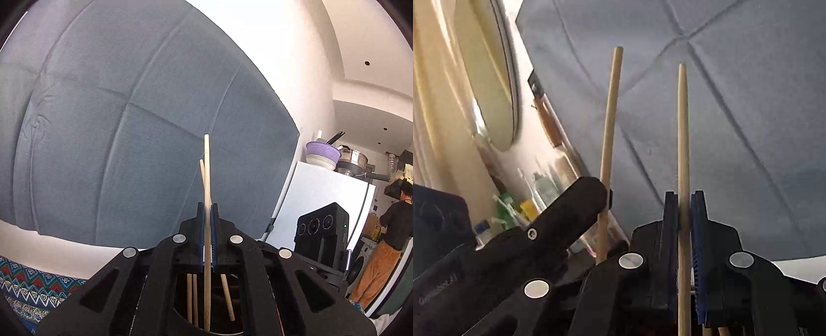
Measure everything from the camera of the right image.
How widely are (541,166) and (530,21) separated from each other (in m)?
0.390

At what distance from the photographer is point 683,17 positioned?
0.991 feet

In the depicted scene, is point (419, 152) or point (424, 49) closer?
point (419, 152)

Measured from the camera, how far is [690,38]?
0.307m

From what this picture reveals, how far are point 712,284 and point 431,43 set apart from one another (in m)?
1.461

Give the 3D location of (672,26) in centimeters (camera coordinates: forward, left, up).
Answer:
(31.8, -5.7, 16.1)

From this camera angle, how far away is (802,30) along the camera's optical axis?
0.213 m

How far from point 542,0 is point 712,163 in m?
0.431

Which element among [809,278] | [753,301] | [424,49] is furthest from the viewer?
[424,49]

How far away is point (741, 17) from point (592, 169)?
421mm

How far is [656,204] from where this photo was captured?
499 millimetres

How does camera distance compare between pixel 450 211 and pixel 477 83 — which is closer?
pixel 450 211

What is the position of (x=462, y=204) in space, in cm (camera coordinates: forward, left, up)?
(22.6, 13.0, -3.3)

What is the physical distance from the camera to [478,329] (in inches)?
2.46

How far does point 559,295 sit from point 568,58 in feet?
1.615

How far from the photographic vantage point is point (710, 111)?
332 mm

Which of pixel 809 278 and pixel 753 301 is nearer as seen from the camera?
pixel 753 301

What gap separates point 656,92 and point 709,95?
82 millimetres

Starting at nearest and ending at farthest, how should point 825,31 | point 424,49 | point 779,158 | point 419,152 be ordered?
point 825,31, point 779,158, point 419,152, point 424,49

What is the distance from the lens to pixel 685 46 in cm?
31.7

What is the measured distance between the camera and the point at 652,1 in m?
0.324

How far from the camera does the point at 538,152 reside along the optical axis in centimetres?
78.7

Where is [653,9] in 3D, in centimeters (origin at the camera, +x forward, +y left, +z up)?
(32.7, -3.6, 18.8)
